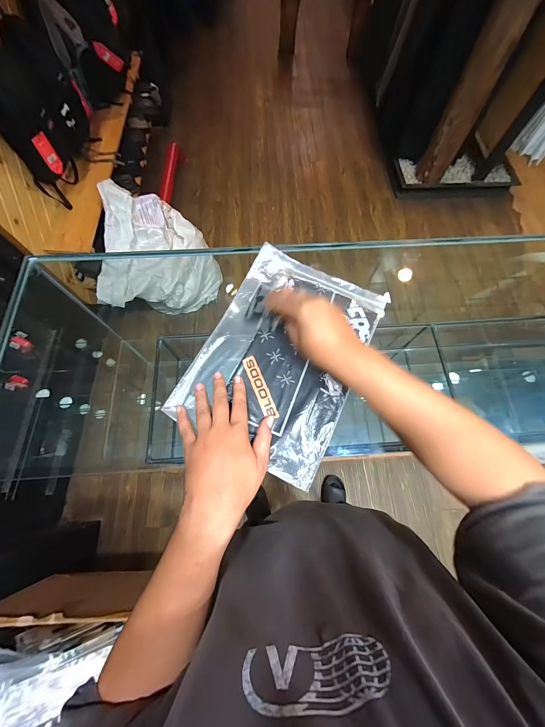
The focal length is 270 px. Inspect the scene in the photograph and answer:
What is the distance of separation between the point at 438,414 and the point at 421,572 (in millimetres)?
176

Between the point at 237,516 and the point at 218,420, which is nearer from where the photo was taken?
the point at 237,516

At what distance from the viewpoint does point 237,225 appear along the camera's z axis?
2211mm

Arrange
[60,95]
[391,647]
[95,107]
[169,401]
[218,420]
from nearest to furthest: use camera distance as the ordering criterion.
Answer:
[391,647]
[218,420]
[169,401]
[60,95]
[95,107]

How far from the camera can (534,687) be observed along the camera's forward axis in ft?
0.562

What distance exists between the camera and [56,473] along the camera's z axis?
138.5cm

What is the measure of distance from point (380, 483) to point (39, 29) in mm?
2765

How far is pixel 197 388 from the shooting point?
0.411 meters

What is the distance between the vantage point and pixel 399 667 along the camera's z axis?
197mm

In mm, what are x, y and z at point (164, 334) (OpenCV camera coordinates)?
(-759, -205, 1882)

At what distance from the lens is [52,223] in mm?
1333

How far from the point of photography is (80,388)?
5.197 feet

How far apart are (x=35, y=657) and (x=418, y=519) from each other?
1579 millimetres

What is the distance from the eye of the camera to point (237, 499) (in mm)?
310

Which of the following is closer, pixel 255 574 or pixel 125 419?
pixel 255 574

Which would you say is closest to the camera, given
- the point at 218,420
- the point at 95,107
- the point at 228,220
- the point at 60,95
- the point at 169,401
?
the point at 218,420

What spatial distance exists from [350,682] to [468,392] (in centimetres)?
183.8

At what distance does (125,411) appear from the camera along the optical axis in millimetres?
1590

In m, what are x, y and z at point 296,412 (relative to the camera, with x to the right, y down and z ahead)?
(0.036, 0.074, 0.406)

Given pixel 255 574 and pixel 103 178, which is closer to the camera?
pixel 255 574

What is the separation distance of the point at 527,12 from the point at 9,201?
2.813 meters

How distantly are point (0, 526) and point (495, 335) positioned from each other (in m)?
2.699

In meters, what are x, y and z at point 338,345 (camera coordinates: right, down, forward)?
(0.090, -0.025, 0.366)
